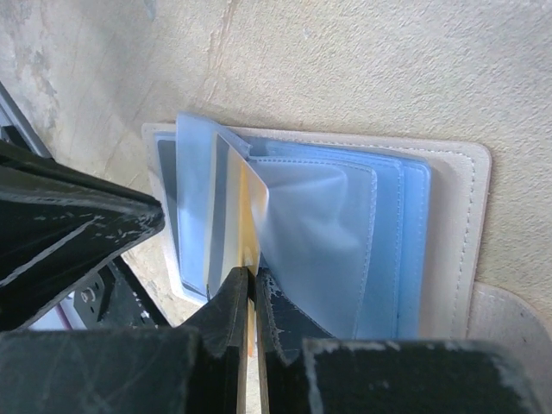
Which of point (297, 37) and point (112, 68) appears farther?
point (112, 68)

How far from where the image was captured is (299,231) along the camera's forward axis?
0.127 m

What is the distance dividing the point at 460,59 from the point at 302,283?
0.266ft

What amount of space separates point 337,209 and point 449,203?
0.032m

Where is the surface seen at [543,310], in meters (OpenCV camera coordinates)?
(0.072, 0.028, 0.102)

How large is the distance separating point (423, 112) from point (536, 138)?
28 mm

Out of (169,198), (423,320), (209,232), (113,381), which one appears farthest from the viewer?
(169,198)

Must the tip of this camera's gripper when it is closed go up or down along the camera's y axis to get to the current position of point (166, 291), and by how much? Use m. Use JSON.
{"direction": "down", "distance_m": 0.028}

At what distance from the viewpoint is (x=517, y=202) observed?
9.9cm

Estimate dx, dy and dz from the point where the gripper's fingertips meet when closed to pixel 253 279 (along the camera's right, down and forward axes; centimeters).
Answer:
(0.1, -0.4, -2.0)

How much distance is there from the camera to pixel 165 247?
0.744 feet

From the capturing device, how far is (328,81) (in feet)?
0.407

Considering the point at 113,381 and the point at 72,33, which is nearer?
the point at 113,381

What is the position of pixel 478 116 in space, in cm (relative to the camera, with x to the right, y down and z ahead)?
(5.2, -2.4, 9.9)

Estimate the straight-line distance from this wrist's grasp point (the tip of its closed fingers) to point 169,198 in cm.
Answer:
7.8

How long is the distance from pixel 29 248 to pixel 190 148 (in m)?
0.077

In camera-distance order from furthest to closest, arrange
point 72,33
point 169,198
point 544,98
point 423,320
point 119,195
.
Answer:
point 72,33, point 169,198, point 119,195, point 423,320, point 544,98

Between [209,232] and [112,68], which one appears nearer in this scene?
[209,232]

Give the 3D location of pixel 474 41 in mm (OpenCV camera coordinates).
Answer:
(49, -41, 95)

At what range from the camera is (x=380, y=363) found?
1.25 inches

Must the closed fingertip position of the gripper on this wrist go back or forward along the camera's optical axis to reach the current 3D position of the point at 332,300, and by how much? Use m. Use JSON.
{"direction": "back", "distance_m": 0.021}

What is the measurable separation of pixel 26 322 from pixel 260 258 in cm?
9.2

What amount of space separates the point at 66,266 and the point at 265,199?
3.47 inches

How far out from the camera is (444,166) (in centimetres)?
10.8

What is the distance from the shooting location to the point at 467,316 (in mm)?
116

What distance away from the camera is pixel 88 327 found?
34.7cm

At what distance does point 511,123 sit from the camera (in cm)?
9.5
